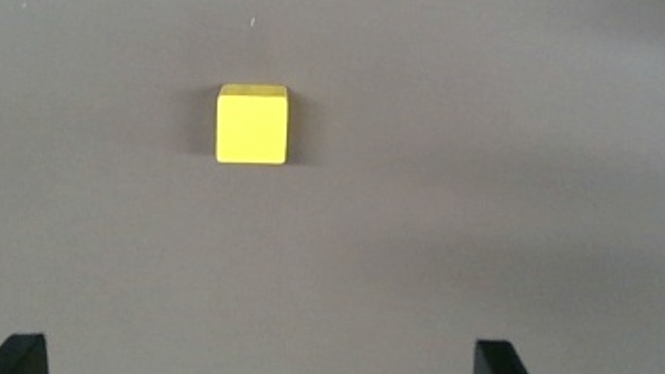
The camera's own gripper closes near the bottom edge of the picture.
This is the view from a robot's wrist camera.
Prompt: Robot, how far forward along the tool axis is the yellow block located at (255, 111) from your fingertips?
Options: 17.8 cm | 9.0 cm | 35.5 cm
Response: 35.5 cm

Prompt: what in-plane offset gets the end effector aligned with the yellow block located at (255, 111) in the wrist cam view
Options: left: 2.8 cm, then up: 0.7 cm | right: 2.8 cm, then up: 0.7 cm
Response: left: 2.8 cm, then up: 0.7 cm

